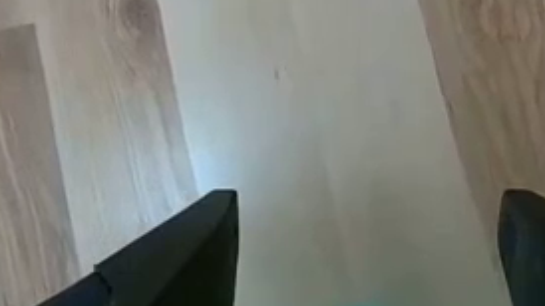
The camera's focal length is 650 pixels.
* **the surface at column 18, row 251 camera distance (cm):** 22
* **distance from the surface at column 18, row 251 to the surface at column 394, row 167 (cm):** 13
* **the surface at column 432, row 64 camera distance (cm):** 21
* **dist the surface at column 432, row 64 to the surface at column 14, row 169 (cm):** 15
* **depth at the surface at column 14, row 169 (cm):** 23
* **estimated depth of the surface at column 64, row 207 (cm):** 22
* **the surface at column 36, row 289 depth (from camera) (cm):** 22
